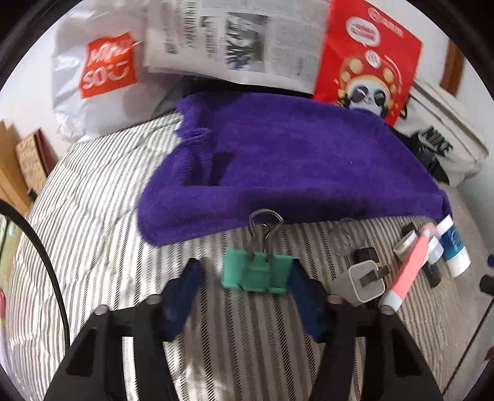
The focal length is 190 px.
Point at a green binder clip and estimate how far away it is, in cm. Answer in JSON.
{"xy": [257, 272], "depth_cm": 11.6}
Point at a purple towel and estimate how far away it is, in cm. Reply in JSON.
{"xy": [286, 166], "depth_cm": 18.7}
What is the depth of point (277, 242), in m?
0.14
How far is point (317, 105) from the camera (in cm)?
25.3
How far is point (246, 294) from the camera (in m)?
0.12
